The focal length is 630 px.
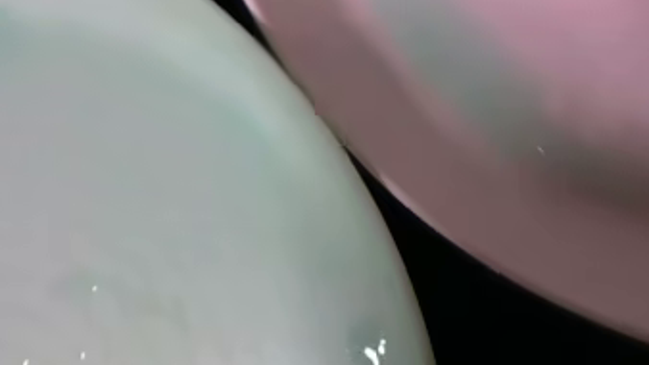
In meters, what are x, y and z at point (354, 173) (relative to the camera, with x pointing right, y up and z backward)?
(0.005, 0.001, -0.105)

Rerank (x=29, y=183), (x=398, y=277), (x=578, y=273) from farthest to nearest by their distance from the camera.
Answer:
(x=29, y=183)
(x=398, y=277)
(x=578, y=273)

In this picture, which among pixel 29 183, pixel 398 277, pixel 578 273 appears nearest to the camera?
pixel 578 273

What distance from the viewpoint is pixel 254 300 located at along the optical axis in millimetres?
113

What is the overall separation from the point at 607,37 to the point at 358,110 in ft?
0.127

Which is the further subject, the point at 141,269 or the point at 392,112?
the point at 141,269

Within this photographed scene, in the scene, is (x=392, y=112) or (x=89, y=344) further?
(x=89, y=344)

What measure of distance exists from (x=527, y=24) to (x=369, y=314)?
53mm

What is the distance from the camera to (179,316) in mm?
119

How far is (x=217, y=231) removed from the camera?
0.116 metres

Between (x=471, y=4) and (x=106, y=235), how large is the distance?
78 millimetres

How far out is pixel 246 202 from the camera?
0.372ft

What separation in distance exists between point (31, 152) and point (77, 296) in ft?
0.094

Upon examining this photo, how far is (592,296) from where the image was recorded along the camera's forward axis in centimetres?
7.5

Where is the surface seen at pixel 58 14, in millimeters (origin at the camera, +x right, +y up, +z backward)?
(-47, 30, -127)

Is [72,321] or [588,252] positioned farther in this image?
[72,321]

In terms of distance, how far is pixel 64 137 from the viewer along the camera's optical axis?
0.419ft

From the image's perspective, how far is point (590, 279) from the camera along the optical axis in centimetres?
7.7

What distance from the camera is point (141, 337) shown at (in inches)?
4.82

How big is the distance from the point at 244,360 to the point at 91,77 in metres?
0.059

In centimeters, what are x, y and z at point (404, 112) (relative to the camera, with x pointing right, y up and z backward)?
(1.2, 1.0, -9.4)

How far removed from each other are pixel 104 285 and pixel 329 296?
4.6 cm

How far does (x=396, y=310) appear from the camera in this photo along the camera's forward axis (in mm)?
102
